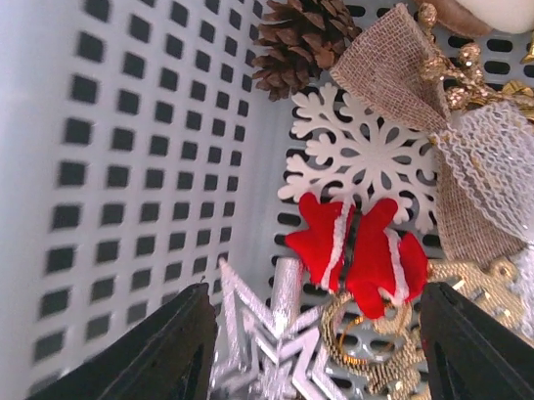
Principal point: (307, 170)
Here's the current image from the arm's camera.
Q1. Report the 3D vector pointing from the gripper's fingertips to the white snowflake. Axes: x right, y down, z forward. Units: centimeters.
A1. (2.2, -4.0, 6.6)

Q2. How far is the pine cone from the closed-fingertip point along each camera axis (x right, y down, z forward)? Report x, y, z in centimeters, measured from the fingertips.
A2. (-0.4, -8.3, 4.3)

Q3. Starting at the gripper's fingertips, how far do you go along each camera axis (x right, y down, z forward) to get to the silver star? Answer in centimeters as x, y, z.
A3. (-1.7, 3.4, 4.6)

